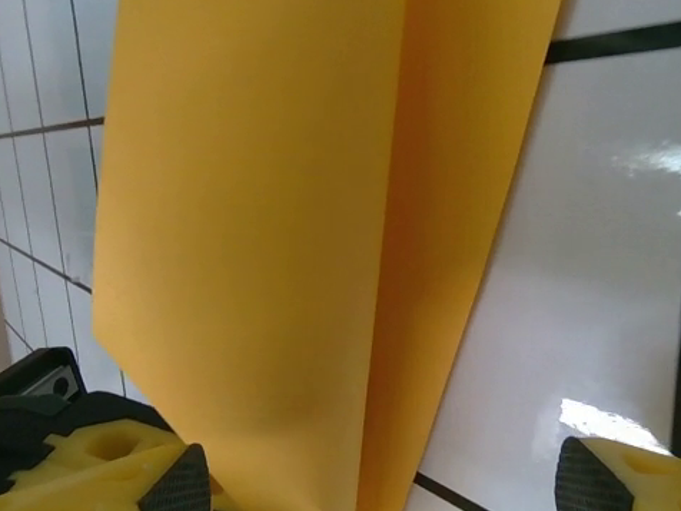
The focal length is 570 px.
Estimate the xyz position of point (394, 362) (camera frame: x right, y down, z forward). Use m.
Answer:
(0.013, 0.026, 0.135)

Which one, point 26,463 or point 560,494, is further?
point 26,463

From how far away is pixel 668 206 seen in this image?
0.09 metres

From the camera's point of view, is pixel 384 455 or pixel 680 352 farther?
pixel 384 455

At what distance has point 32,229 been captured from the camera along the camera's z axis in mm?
465

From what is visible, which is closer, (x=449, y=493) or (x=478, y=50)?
(x=478, y=50)

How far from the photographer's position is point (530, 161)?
105mm

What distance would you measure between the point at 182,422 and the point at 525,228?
86mm

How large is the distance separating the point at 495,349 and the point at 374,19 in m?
0.07

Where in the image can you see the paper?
(314, 199)

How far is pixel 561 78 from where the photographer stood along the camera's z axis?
0.320 ft

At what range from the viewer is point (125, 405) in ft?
0.47

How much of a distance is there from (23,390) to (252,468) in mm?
83

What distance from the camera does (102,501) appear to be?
72mm

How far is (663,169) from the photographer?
0.284 feet

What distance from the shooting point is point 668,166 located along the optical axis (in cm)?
8.6

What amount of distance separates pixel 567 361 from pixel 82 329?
36.3cm

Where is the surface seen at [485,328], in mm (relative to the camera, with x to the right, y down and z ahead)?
(31, 16, 120)
